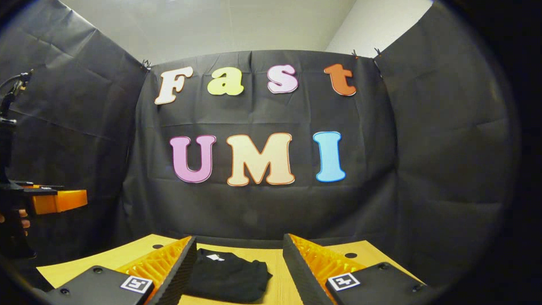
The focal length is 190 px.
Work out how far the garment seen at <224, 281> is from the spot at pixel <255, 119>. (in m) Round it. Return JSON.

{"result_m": 0.90}

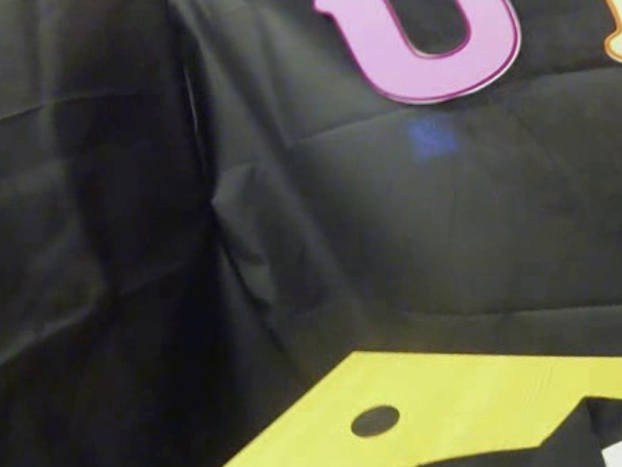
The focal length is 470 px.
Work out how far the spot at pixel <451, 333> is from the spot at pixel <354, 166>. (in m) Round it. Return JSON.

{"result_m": 0.34}

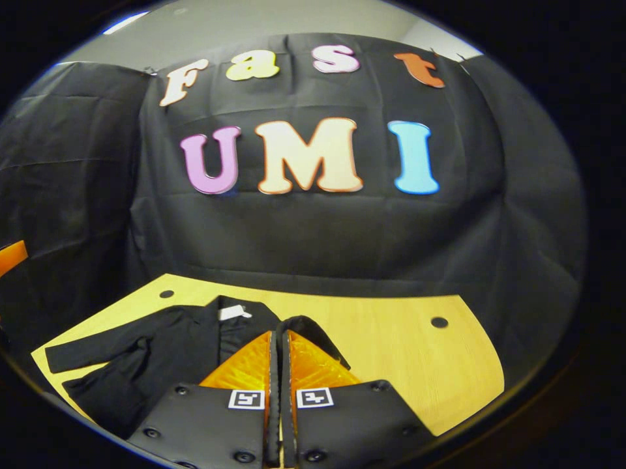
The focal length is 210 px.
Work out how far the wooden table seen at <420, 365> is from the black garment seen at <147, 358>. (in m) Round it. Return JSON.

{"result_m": 0.56}

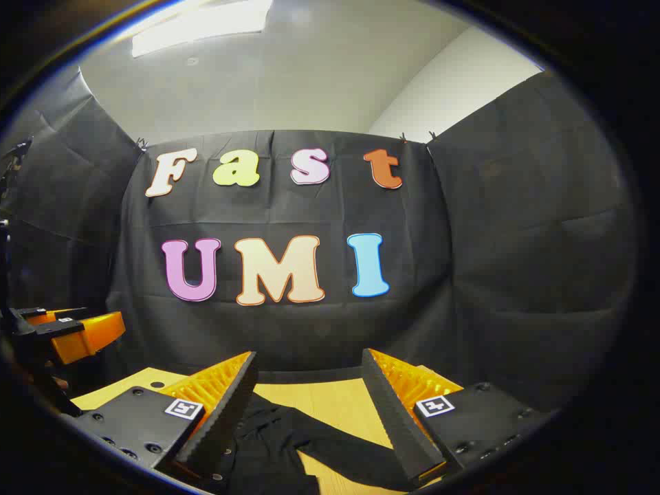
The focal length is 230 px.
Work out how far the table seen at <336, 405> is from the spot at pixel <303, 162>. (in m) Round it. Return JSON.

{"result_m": 1.15}

